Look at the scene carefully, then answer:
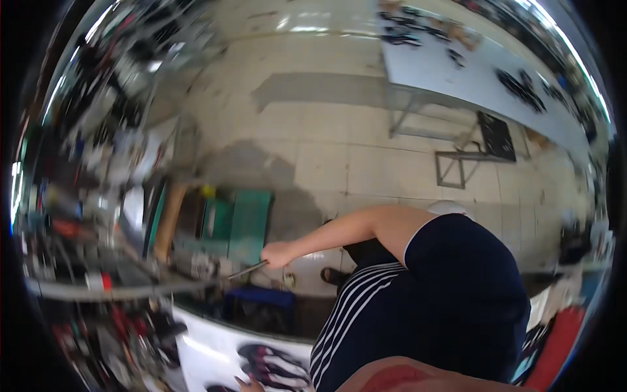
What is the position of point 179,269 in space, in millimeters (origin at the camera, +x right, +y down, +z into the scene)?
(-1146, 701, 1266)

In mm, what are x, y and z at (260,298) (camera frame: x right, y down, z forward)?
(-349, 694, 1059)

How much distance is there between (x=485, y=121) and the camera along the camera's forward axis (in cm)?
78.3

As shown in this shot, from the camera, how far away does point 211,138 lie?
58.92 inches

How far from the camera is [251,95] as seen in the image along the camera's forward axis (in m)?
1.757

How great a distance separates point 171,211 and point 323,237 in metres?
0.531

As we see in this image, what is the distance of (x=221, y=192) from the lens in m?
1.314

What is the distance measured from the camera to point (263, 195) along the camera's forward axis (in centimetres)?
129.9

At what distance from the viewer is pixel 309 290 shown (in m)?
1.226

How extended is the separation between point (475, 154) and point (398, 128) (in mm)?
665

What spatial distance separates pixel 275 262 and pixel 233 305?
86.5 centimetres

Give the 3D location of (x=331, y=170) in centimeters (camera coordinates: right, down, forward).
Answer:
(10.1, -10.9, 144.5)

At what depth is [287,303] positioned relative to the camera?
1098 millimetres

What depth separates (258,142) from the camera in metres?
1.519

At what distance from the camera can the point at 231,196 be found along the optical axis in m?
1.302
